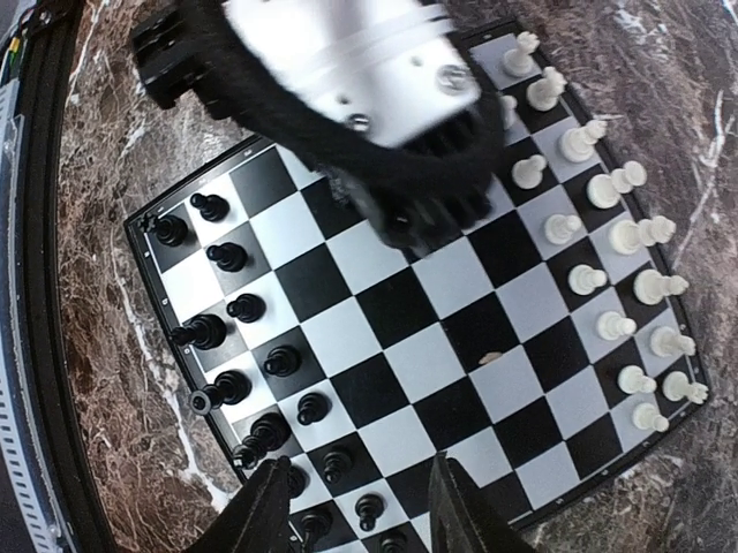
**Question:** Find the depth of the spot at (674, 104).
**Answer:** Estimated at 20.1cm.

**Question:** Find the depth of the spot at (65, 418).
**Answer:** Estimated at 23.3cm.

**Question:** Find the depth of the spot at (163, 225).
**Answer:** Estimated at 20.1cm.

